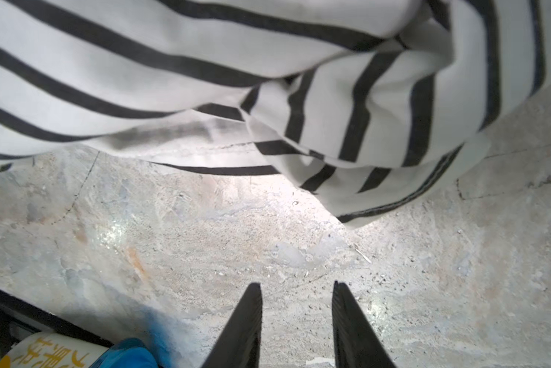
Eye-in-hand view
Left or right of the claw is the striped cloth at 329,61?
right
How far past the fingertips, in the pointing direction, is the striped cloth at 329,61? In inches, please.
0.6
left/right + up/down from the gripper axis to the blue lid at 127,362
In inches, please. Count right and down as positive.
-4.5, 4.4
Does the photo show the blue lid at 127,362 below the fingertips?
yes
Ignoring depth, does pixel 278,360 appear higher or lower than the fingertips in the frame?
lower
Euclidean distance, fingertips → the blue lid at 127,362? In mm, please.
163
